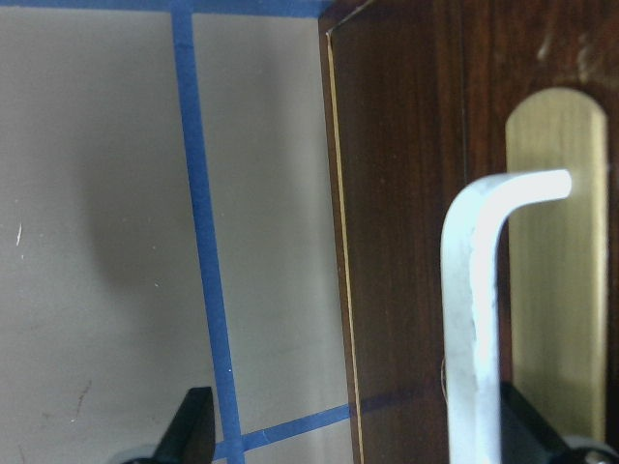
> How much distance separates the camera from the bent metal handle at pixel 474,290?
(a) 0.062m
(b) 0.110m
b
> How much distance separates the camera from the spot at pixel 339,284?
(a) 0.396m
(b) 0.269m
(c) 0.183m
b
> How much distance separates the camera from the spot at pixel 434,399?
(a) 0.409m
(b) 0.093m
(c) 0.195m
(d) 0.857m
c
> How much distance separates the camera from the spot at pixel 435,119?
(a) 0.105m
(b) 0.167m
b
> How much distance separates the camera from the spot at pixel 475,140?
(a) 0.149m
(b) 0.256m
a
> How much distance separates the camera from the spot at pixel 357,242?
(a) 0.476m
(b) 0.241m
b
